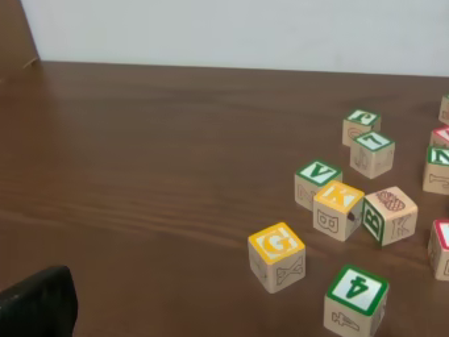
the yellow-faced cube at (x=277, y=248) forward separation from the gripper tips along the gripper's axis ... 15.6 cm
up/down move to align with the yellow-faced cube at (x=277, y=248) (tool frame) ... down 12.1 cm
